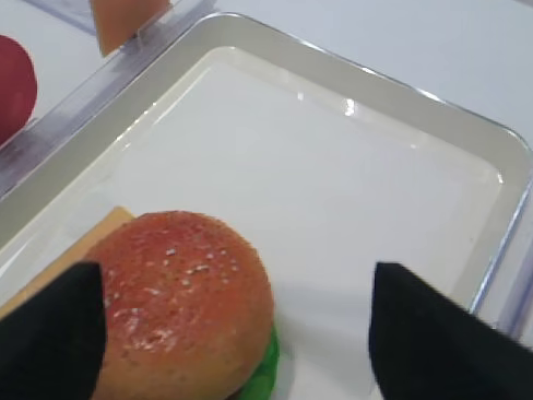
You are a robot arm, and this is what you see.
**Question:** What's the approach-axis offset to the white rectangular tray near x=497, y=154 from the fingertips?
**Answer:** The forward offset of the white rectangular tray near x=497, y=154 from the gripper's fingertips along the approach axis is 22.4 centimetres.

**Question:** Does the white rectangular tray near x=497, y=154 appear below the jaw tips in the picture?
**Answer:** No.

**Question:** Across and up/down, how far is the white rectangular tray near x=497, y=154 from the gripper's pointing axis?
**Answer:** To center the white rectangular tray near x=497, y=154 on the tool axis, the gripper moves 16.9 centimetres to the right and 4.1 centimetres down.

